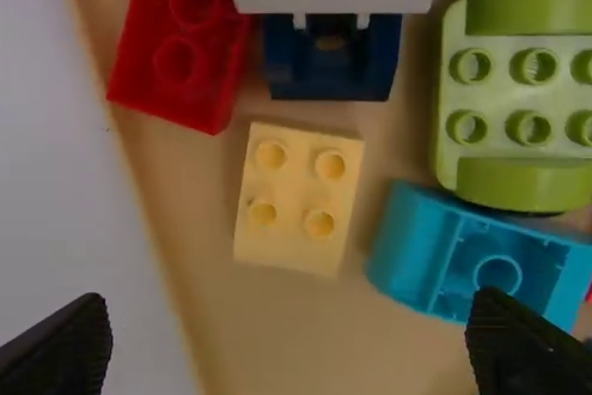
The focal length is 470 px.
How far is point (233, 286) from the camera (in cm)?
15.6
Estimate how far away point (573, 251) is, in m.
0.118
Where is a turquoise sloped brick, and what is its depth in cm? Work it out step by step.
Location: (481, 255)
Endpoints: (375, 237), (584, 296)
Span in the image = sqrt((584 - 375)^2 + (296 - 237)^2) = 217 px
True span: about 5.7 cm
Depth = focal length * true span / span in the image = 470 * 5.7 / 217 = 12.3 cm
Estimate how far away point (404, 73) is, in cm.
13.8
